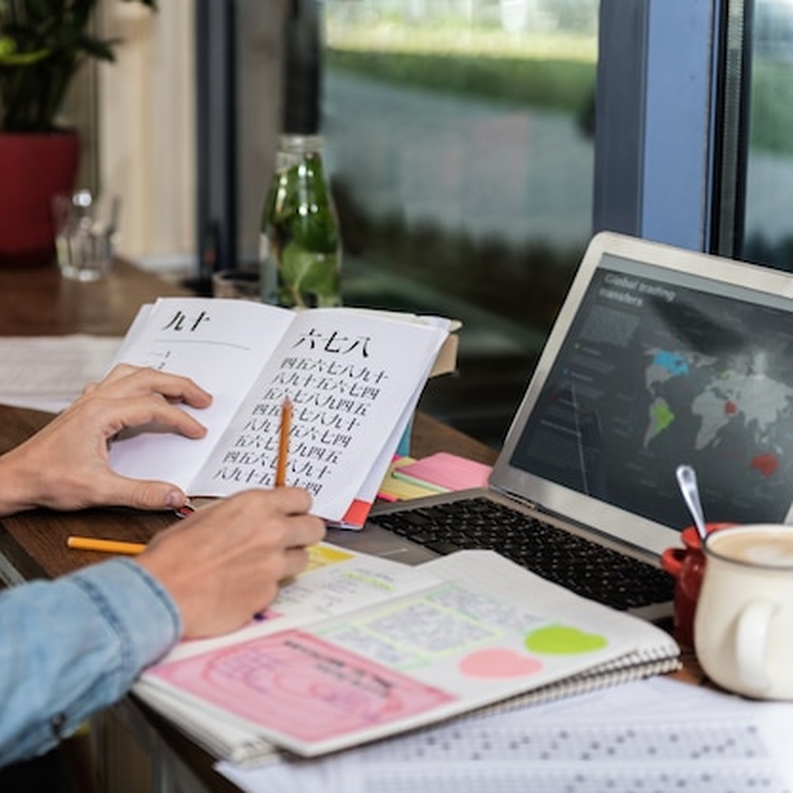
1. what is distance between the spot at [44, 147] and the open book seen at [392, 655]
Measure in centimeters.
139.2 cm
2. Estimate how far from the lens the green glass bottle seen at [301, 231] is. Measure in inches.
86.8 in
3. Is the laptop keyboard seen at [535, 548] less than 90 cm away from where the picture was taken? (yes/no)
no
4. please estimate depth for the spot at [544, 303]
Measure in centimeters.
230.2 cm
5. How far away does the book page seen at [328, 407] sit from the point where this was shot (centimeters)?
176.0 cm
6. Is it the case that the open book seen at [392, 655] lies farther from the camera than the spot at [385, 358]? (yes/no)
no
